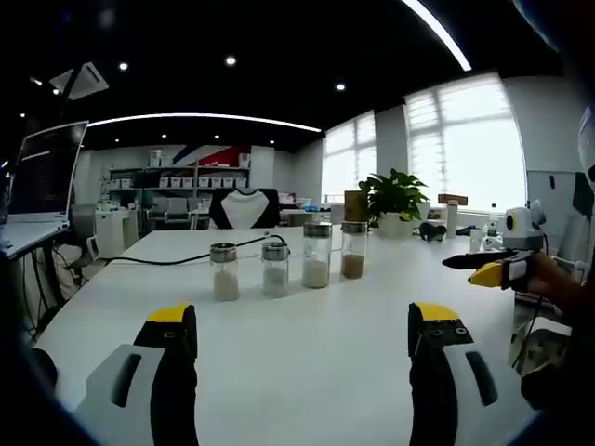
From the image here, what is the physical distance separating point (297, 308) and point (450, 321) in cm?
24.1

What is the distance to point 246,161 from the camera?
4894 millimetres

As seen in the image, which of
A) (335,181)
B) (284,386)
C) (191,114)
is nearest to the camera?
(284,386)

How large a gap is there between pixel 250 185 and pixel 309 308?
16.480 feet

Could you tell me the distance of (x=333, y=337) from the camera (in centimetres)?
20.5

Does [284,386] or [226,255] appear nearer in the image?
[284,386]

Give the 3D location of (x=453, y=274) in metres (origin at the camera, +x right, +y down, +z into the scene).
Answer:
(0.378, 0.136, 0.374)

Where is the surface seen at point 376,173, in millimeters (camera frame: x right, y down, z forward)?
(1199, -778, 2982)

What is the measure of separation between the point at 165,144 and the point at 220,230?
16.440 feet

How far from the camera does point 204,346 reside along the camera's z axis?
0.165 metres

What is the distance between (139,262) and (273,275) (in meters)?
0.379

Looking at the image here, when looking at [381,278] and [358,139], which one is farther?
[358,139]

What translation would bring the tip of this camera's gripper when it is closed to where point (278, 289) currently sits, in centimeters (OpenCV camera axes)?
(-3.9, 6.3, 18.2)

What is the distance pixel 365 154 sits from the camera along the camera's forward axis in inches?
127.94

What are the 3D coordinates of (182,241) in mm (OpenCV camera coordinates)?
(-487, 82, 675)

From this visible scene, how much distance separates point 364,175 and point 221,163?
373.2 cm

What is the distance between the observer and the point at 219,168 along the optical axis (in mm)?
4642

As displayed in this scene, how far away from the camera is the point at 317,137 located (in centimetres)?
461.2

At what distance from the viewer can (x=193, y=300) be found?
0.857 feet

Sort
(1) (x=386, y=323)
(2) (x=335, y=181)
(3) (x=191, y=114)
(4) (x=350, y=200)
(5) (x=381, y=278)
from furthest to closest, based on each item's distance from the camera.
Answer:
1. (2) (x=335, y=181)
2. (3) (x=191, y=114)
3. (4) (x=350, y=200)
4. (5) (x=381, y=278)
5. (1) (x=386, y=323)

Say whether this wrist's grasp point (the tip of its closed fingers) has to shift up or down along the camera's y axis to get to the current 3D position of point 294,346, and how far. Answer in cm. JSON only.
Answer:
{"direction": "down", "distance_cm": 9.1}

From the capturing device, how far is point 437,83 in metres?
1.701

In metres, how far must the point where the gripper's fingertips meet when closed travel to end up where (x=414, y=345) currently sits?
0.079

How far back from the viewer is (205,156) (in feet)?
15.290

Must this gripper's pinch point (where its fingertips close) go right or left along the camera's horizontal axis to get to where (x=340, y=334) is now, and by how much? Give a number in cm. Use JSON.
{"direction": "right", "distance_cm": 4.9}

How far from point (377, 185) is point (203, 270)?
0.906m
